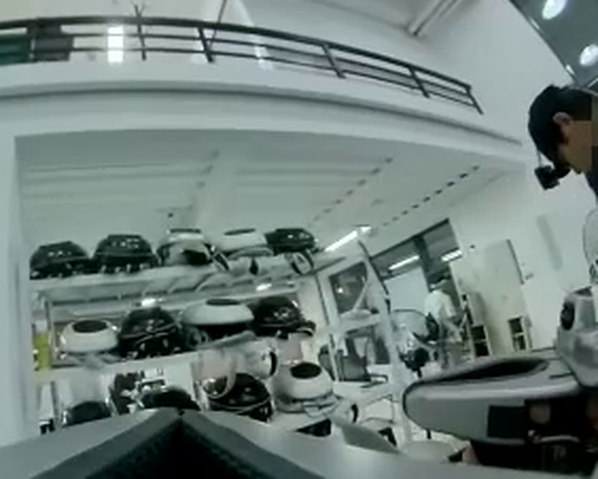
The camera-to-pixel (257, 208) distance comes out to 12.0ft.
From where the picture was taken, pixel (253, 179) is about 9.8ft away.
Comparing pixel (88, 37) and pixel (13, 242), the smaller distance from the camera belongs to pixel (13, 242).
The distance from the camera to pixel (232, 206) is 11.2ft.
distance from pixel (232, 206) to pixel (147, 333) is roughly 7.5ft
